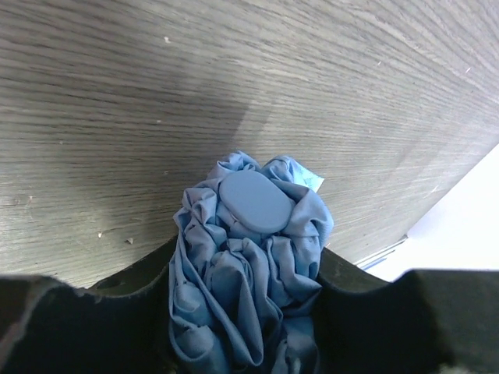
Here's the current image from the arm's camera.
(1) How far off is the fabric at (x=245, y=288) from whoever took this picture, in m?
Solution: Approximately 0.080 m
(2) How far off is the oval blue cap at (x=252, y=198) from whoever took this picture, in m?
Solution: Approximately 0.094 m
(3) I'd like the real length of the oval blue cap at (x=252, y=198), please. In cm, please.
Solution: Approximately 2.4 cm
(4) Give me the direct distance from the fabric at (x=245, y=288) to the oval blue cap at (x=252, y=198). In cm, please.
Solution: Approximately 2.7 cm
